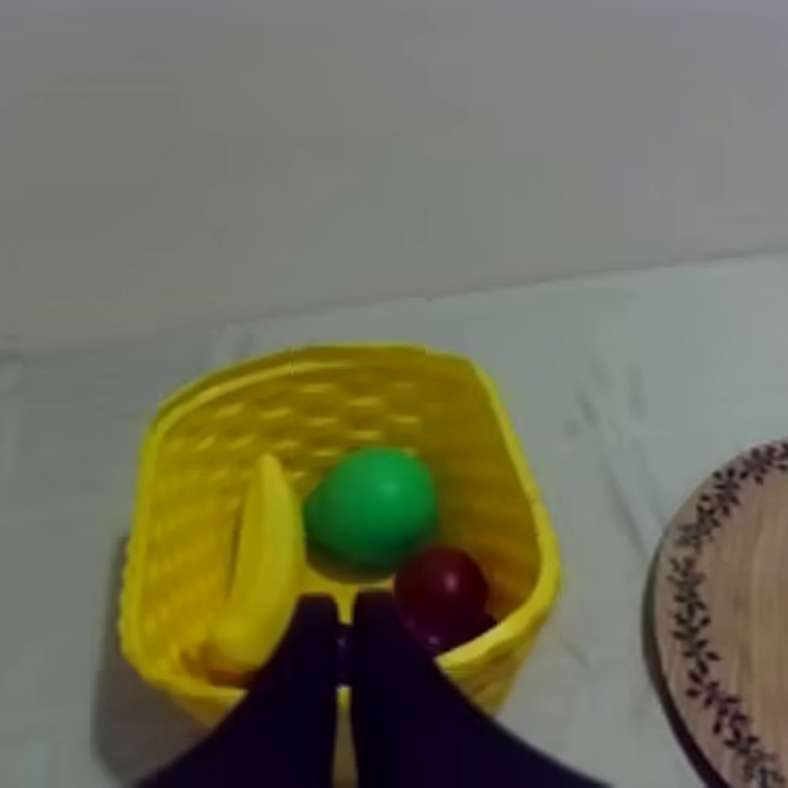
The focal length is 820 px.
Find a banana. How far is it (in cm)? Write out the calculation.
Pixel: (269, 566)
Opposite edges: (235, 562), (300, 579)
Size in pixels = √((300 - 235)² + (579 - 562)²) = 67 px
Actual size ≈ 3.6 cm
Depth = focal length × actual size / size in pixels = 820 × 3.6 / 67 = 44.1 cm
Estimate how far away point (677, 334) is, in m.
0.60
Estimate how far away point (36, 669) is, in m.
0.42
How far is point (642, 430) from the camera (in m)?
0.52
